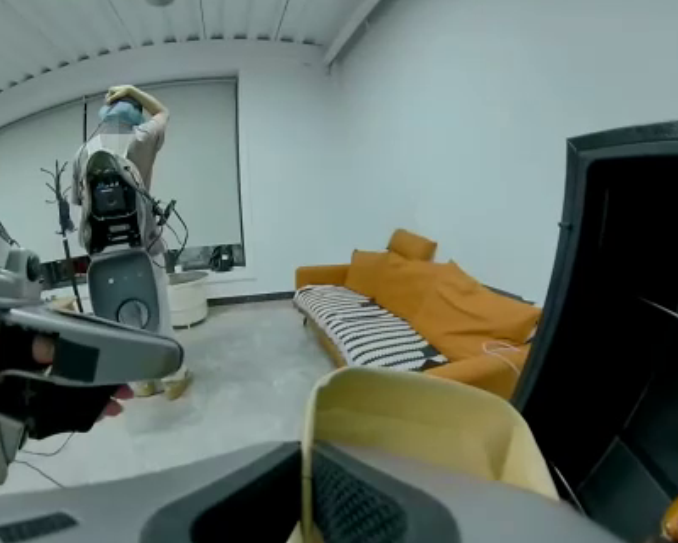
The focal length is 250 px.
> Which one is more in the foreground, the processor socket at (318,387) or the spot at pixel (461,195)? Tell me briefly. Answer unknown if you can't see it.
unknown
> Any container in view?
yes
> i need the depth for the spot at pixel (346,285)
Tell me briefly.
Estimated at 212cm.
